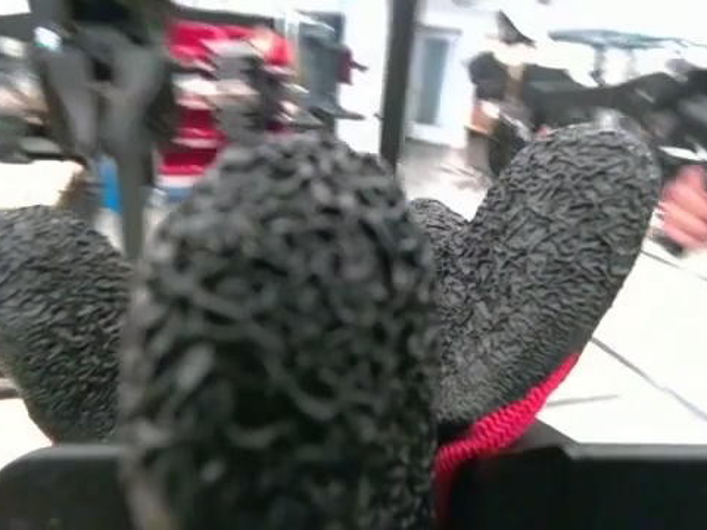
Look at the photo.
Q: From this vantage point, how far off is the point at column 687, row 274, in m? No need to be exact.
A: 4.0 m
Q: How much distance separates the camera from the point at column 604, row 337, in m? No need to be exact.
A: 2.8 m
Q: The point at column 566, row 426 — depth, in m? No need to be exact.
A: 2.0 m
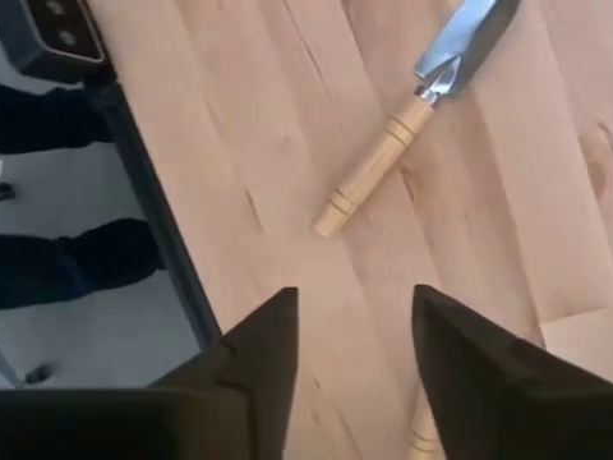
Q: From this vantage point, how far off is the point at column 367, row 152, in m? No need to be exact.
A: 0.2 m
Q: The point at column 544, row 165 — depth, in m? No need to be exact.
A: 0.2 m
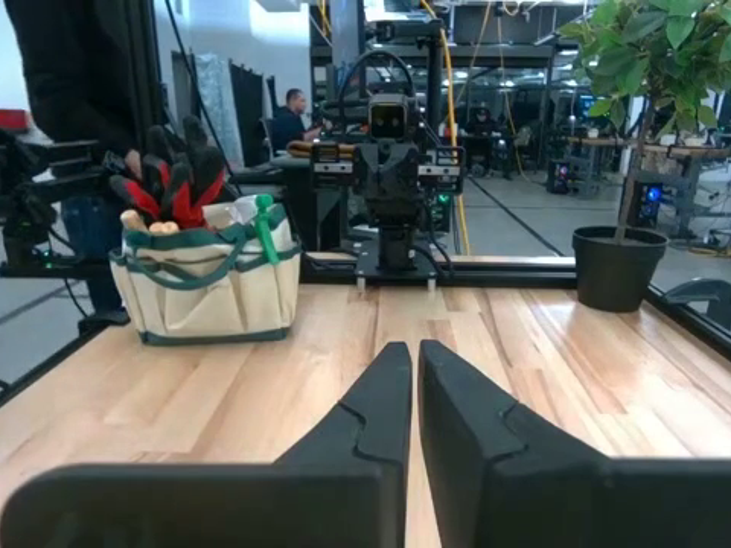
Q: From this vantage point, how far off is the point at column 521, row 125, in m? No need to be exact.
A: 6.2 m
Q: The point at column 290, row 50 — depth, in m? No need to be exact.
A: 5.7 m
